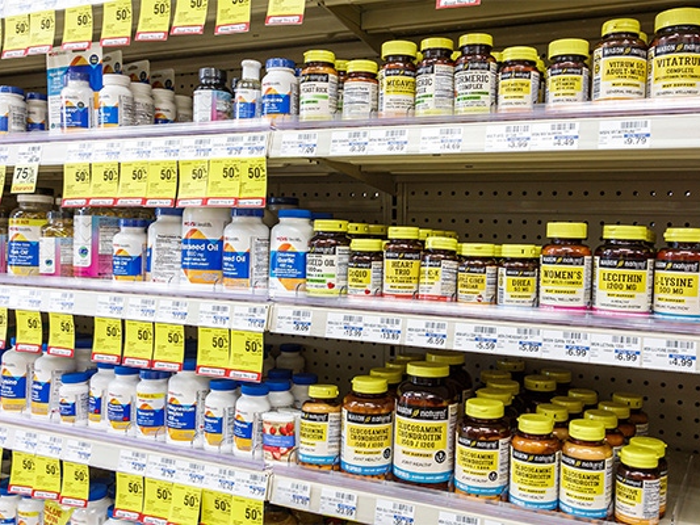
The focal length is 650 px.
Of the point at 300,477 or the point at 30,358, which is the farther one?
the point at 30,358

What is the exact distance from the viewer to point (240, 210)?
144 cm

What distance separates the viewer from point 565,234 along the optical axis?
115cm

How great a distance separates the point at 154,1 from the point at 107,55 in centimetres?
32

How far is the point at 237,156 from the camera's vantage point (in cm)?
137

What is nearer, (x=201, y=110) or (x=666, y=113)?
(x=666, y=113)

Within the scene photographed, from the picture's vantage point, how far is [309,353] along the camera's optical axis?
1909 mm

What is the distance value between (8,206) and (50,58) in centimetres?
54

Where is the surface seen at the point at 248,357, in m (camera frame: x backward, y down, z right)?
(-1.40, 0.20, -0.22)

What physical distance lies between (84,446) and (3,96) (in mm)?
953

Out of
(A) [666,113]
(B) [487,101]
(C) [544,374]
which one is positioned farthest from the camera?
(C) [544,374]

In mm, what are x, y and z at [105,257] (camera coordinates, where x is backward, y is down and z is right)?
(-1675, -12, -619)

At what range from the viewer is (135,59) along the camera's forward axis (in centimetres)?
211

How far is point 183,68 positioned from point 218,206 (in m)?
0.79

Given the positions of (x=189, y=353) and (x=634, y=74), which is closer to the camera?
(x=634, y=74)

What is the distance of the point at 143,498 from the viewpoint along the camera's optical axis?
1527mm

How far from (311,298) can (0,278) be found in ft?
2.99

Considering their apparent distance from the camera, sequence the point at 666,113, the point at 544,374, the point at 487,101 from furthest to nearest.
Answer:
1. the point at 544,374
2. the point at 487,101
3. the point at 666,113

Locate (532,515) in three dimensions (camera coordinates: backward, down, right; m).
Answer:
(-1.12, 0.44, 0.32)

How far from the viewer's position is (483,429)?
1163mm

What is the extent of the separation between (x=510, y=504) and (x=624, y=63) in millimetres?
802

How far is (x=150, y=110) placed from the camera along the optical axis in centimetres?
169

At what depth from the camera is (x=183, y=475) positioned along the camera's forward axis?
1.44 metres
